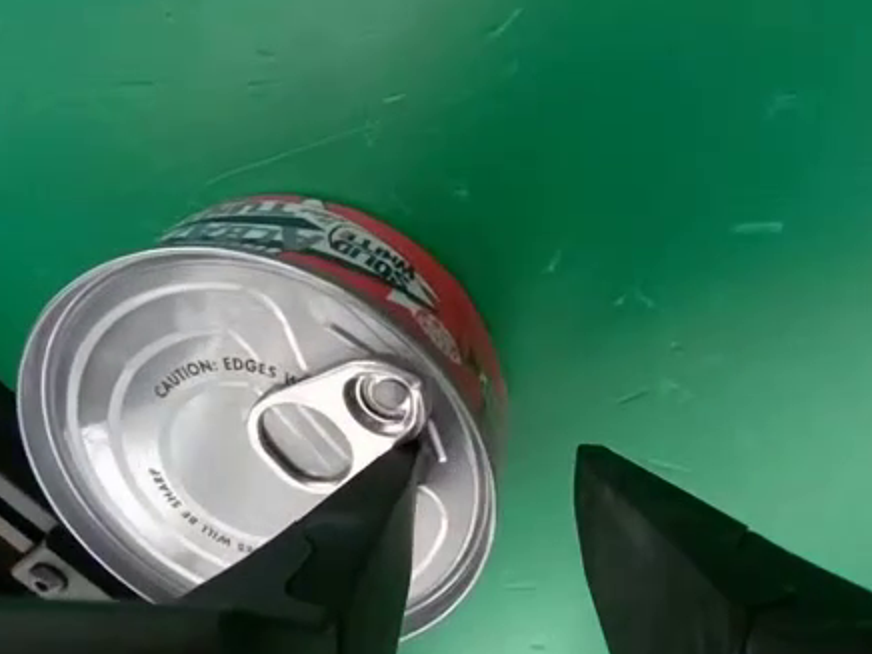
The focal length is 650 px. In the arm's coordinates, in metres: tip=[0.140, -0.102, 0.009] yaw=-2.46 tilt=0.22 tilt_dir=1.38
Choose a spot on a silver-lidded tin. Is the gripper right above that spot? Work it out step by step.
Silver-lidded tin: at (281, 291)
Spot straight below the gripper: (473, 470)
Error right in the picture ≈ -0.031 m
Error up in the picture ≈ 0.030 m
Picture right, in the arm's axes = (cos(yaw), sin(yaw)) = (cos(-2.46), sin(-2.46)) = (-0.777, -0.630)
Picture up, in the arm's axes = (-sin(yaw), cos(yaw)) = (0.630, -0.777)
Move = error right × picture right + error up × picture up = -0.031 × (-0.777, -0.630) + 0.030 × (0.630, -0.777) = (0.043, -0.004) m
Target = tip + move = (0.140, -0.102) + (0.043, -0.004) = (0.183, -0.106) m
Length of the move = √(0.043² + (-0.004)²) = 0.043 m
Lined up (within 0.02 m)? 0.043 ≥ 0.02, so no
